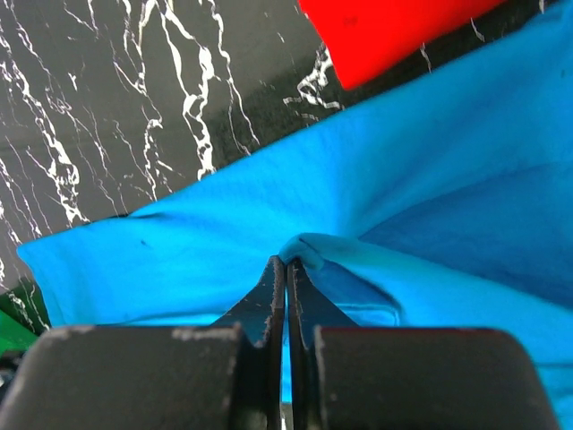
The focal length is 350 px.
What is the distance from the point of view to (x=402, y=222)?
0.702 ft

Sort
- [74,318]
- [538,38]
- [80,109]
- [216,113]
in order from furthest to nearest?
1. [74,318]
2. [80,109]
3. [216,113]
4. [538,38]

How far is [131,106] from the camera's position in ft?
0.99

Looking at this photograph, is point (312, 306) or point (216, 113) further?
point (216, 113)

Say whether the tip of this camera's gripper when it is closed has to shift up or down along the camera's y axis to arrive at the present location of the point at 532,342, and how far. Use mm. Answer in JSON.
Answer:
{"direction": "down", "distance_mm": 50}

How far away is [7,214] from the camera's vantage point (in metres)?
0.47

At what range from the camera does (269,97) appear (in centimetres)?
24.0

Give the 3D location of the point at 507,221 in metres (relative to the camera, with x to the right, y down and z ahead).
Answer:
(0.117, 0.002, 0.187)

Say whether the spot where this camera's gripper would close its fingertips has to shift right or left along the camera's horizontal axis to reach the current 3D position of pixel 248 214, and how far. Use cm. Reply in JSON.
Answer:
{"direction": "left", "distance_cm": 3.0}

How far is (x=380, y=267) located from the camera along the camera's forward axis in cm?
19.0

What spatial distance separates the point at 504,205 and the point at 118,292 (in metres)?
0.38

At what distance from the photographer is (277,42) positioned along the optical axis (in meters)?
0.23

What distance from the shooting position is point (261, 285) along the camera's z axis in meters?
0.11

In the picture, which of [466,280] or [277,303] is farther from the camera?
[466,280]

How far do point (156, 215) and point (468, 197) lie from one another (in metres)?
0.26

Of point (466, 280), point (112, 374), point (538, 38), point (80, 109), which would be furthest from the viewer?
point (80, 109)

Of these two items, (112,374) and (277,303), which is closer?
(112,374)

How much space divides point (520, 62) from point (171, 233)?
280 mm

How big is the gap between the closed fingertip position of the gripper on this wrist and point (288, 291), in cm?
4.3

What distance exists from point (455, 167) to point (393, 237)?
0.183 feet

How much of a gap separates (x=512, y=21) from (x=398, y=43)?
0.06m

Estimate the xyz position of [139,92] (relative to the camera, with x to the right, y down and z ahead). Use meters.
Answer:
(-0.127, -0.106, 0.292)

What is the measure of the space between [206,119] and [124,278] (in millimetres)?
214

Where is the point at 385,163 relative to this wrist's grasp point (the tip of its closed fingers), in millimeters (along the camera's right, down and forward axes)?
(58, -52, 59)

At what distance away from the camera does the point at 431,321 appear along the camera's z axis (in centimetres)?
20.3

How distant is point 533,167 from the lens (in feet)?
0.57

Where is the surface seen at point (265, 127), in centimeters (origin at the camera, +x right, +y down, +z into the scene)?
(-1.7, -6.4, 24.8)
